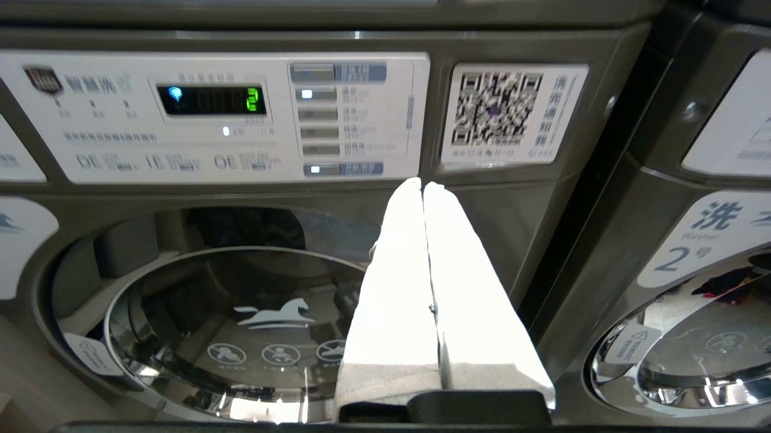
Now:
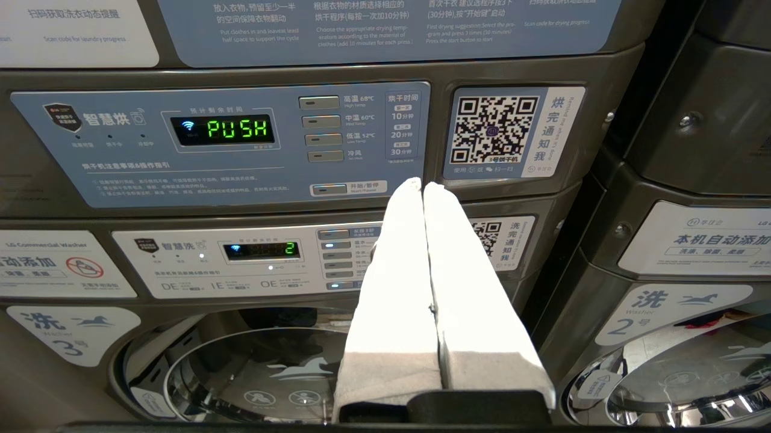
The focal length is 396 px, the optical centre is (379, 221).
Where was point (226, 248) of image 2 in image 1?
[162, 93]
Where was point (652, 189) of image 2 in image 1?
[748, 35]
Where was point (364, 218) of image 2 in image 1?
[356, 46]
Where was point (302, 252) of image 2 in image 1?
[268, 106]
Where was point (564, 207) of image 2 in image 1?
[622, 66]
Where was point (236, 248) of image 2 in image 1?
[176, 93]
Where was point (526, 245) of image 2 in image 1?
[570, 121]
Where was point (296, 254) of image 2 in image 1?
[261, 109]
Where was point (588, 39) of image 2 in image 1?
out of view
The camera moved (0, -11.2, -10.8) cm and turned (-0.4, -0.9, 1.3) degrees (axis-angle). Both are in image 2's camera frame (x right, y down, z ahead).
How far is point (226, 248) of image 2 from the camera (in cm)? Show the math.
Same point in image 1: (162, 93)
Lens distortion: small
With the camera's turn undone = (162, 93) rotated by (0.4, 0.9, -1.3) degrees = (167, 96)
Parallax in y = 96 − 248 = -152 px
Pixels from centre = 96 − 221 = -125 px
Depth = (focal length × move down − pixels from centre × move ahead) ÷ parallax = (396 × (-11.2) − (-125) × (-10.8)) ÷ (-152) = (-4435.2 − 1350) ÷ (-152) = -5785.2 ÷ (-152) = 38.1 cm
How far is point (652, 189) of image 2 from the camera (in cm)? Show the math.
Same point in image 1: (748, 35)
Lens distortion: small
With the camera's turn undone = (748, 35) rotated by (0.4, 0.9, -1.3) degrees = (757, 20)
Parallax in y = 20 − 189 = -169 px
Pixels from centre = 20 − 221 = -201 px
Depth = (focal length × move down − pixels from centre × move ahead) ÷ parallax = (396 × (-11.2) − (-201) × (-10.8)) ÷ (-169) = (-4435.2 − 2170.8) ÷ (-169) = -6606 ÷ (-169) = 39.1 cm
